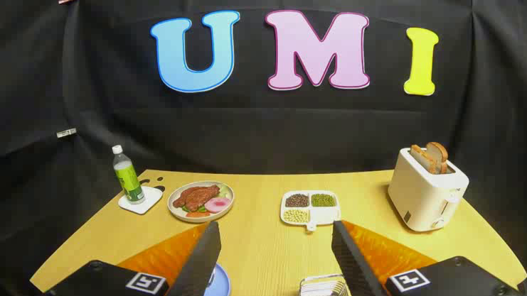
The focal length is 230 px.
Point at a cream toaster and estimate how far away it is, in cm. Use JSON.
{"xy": [427, 192], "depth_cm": 41.6}
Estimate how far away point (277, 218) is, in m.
0.590
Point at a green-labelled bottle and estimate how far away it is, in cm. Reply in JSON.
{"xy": [127, 174], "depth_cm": 59.9}
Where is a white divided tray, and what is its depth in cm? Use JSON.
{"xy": [310, 207], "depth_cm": 60.2}
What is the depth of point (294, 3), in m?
0.679
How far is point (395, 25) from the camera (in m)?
0.699
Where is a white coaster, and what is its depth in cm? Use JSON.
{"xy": [142, 206], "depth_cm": 61.3}
